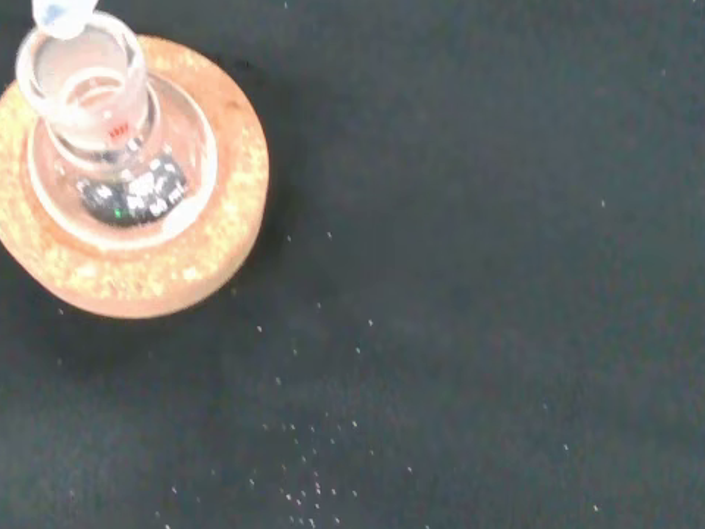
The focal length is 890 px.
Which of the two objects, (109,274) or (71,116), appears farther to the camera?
(109,274)

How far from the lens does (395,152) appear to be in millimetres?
290

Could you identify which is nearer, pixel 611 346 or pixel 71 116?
pixel 71 116

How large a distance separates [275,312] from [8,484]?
0.090 meters

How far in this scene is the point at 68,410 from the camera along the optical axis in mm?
257

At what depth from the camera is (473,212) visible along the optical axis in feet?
0.949

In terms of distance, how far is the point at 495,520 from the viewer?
26.9 centimetres

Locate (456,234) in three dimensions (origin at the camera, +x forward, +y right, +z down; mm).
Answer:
(287, 33, -10)

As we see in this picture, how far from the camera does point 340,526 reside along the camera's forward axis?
0.859ft

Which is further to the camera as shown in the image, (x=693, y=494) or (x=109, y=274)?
(x=693, y=494)

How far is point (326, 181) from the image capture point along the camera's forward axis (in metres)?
0.284

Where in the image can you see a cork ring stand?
(237, 182)

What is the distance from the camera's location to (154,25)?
287mm

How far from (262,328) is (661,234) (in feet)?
0.437

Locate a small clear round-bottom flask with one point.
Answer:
(105, 140)

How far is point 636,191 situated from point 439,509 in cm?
12.1

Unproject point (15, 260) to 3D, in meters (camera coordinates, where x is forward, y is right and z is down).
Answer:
(0.265, -0.100, -0.001)

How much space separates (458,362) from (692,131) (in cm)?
11.4

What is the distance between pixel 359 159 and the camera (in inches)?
11.33
